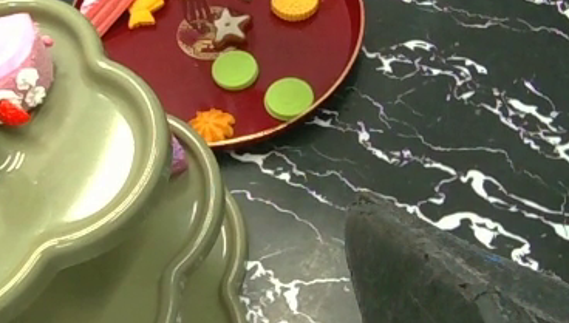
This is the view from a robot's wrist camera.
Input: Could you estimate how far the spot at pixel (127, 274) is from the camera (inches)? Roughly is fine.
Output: Maybe 16 in.
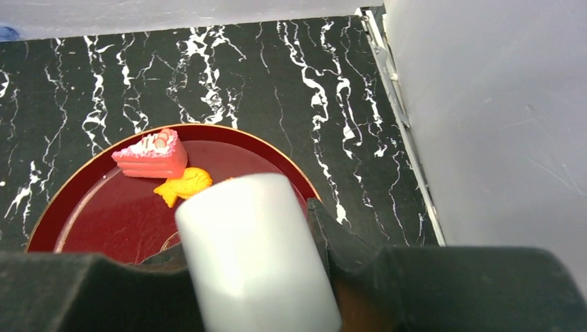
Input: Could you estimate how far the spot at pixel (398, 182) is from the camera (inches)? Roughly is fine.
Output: Maybe 15 in.
